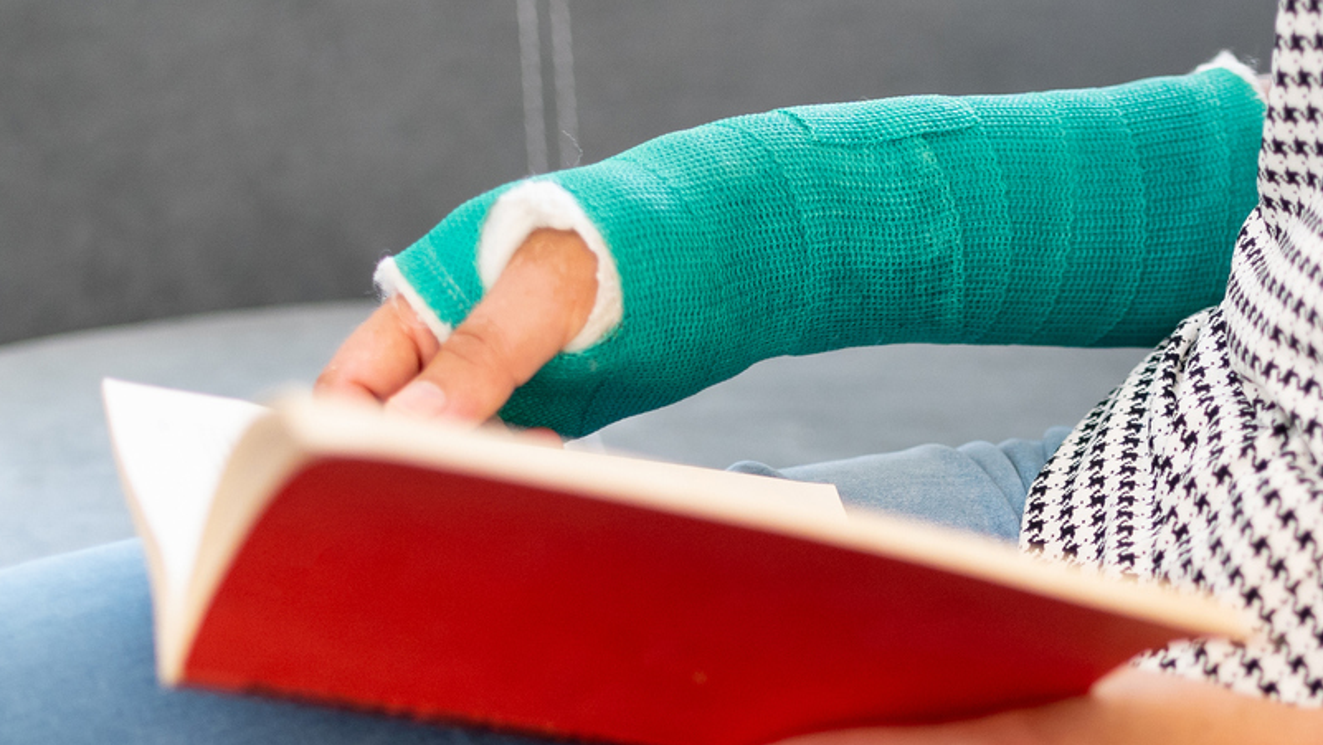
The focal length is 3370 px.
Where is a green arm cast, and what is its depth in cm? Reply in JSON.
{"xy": [891, 233], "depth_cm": 106.2}
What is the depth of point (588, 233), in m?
1.001
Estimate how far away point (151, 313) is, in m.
1.464
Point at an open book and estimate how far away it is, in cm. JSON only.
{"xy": [587, 580], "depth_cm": 73.9}
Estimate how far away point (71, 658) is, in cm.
91.8
